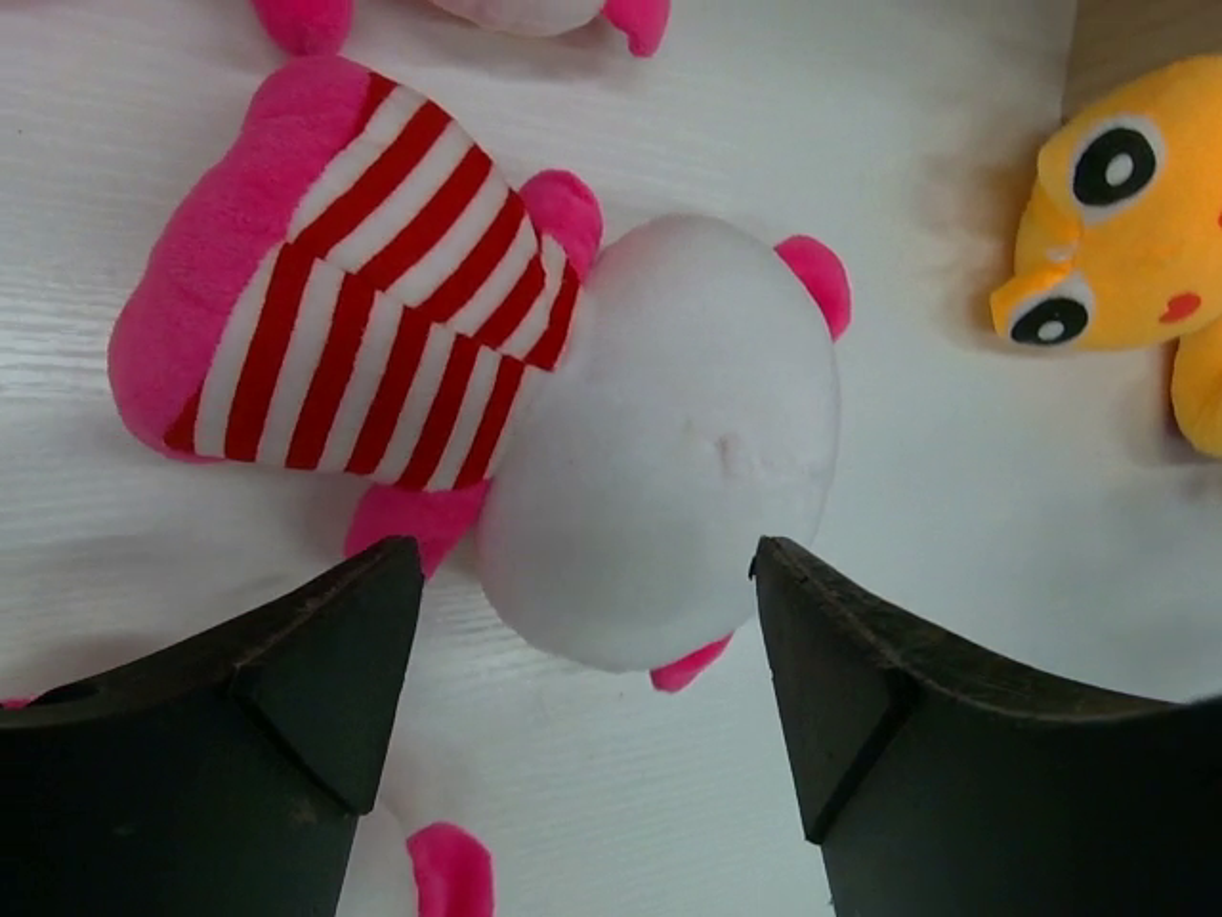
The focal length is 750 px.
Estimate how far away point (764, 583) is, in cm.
14.5
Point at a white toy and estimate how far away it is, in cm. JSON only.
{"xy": [354, 304], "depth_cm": 15.0}
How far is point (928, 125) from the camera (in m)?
0.311
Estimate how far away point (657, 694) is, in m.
0.273
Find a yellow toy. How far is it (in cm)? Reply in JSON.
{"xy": [1117, 249], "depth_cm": 28.3}
